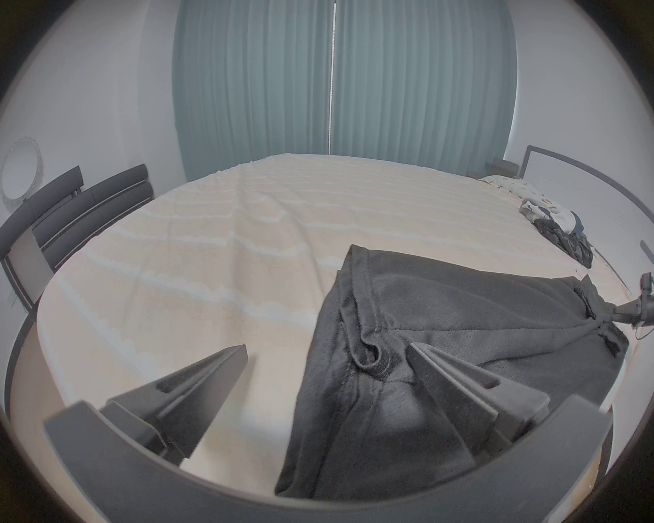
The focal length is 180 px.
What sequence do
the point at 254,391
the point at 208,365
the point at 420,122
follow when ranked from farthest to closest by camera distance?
the point at 420,122
the point at 254,391
the point at 208,365

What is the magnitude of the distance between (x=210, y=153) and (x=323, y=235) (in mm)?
2102

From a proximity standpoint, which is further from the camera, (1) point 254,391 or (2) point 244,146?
(2) point 244,146

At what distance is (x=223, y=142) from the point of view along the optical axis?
4.643 ft

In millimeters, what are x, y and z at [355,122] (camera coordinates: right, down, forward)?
(243, -1164, 1225)

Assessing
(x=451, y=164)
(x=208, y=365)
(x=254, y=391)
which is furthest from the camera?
(x=451, y=164)

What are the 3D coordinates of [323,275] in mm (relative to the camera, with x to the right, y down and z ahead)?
(-3, 12, 165)

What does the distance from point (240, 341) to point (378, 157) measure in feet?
5.456

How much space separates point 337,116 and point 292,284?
1.633 m

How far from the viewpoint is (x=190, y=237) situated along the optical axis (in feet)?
0.691

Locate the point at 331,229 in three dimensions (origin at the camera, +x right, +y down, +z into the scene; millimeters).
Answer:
(6, -45, 237)

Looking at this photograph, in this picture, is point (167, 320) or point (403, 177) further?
point (403, 177)

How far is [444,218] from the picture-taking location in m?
0.300

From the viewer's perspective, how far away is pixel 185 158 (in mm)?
1529

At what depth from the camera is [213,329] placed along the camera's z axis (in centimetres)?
11.3

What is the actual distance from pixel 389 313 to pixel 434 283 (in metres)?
0.055

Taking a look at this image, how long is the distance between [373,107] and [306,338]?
171.6 cm

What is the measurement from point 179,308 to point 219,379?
0.323 feet

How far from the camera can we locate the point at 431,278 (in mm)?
145

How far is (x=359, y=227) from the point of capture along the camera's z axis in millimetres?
245

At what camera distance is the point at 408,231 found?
0.247m

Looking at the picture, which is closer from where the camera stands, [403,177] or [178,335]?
[178,335]

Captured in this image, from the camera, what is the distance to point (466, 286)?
5.40 inches
